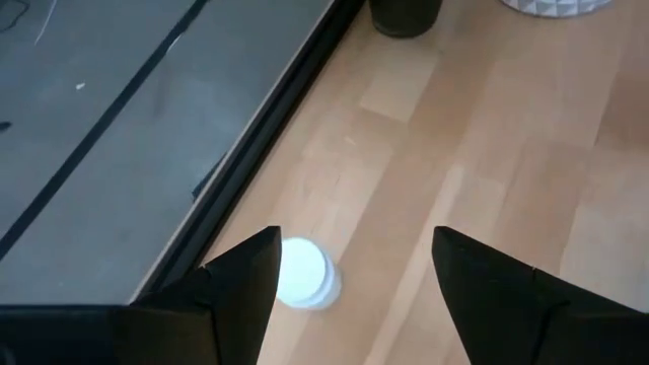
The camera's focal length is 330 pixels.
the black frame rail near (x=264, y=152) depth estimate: 28.5 cm
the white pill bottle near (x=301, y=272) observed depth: 17.8 cm
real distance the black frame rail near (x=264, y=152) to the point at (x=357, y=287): 13.6 cm
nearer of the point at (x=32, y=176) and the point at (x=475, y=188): The point at (x=475, y=188)
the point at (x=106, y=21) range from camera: 154.2 cm
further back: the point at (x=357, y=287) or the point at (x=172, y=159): The point at (x=172, y=159)
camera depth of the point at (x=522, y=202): 24.1 cm
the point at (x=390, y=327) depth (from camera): 22.0 cm
